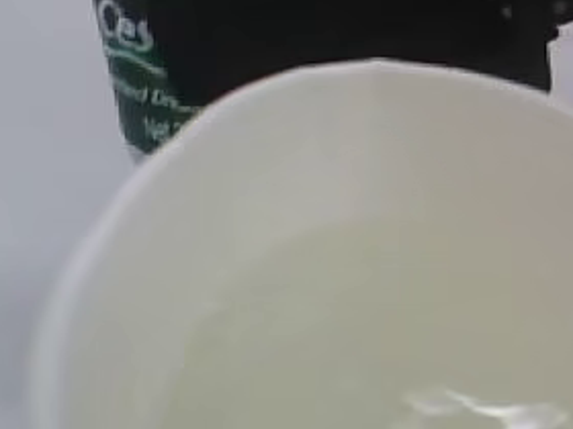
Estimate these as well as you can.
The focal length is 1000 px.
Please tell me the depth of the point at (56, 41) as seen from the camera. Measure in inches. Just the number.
15.2
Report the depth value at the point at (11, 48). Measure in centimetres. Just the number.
38.3
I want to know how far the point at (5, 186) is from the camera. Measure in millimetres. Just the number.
314
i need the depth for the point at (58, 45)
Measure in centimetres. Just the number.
38.2
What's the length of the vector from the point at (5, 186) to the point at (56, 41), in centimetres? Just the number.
9.0
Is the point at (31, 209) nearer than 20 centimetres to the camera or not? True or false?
false
